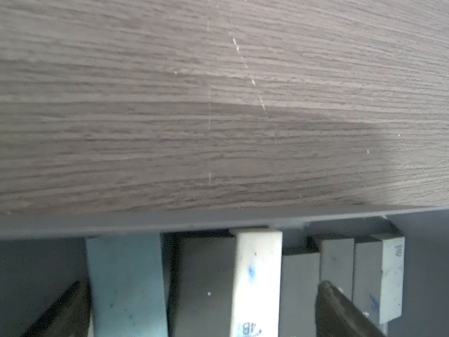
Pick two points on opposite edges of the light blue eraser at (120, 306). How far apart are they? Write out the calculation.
Actual size ≈ 2.4 cm
Edges: (93, 309), (165, 303)
Apparent size = sqrt((165 - 93)^2 + (309 - 303)^2) = 72 px
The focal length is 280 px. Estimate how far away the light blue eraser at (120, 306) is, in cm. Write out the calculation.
Distance from the camera = focal length * actual size / apparent size = 280 * 2.4 / 72 = 9.3 cm
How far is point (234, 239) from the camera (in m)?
0.12
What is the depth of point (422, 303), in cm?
16.6
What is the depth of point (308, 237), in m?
0.14
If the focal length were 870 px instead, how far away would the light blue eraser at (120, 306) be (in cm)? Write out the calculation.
Distance from the camera = focal length * actual size / apparent size = 870 * 2.4 / 72 = 29.0 cm
